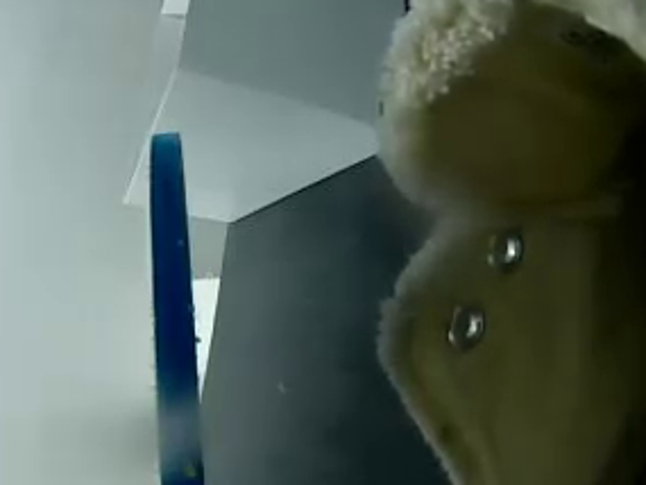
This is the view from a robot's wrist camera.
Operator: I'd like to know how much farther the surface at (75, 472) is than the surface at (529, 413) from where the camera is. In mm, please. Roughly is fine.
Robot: 1116 millimeters
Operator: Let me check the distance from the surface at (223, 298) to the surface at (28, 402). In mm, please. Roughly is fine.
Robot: 1024 millimeters
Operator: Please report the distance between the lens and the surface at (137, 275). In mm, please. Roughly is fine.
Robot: 1355 millimeters
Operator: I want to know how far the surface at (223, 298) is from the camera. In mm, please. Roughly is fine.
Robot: 588 millimeters
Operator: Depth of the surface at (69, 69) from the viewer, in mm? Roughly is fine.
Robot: 1293 millimeters
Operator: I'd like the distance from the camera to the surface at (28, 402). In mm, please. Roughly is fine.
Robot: 1170 millimeters
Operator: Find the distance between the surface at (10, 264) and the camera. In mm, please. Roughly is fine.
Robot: 1182 millimeters
